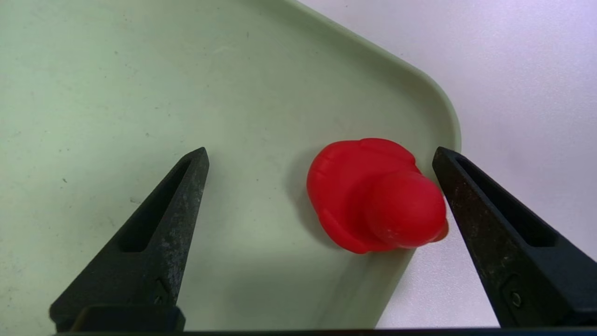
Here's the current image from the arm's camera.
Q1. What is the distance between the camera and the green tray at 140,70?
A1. Looks like 13.7 cm.

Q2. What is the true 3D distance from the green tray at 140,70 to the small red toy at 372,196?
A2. That's roughly 11.7 cm.

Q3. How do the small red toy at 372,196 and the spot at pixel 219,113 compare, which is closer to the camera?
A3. That would be the small red toy at 372,196.

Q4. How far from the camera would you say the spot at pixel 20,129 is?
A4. It's about 13.4 cm away.

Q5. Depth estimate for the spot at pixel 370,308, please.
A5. It's 13.1 cm away.

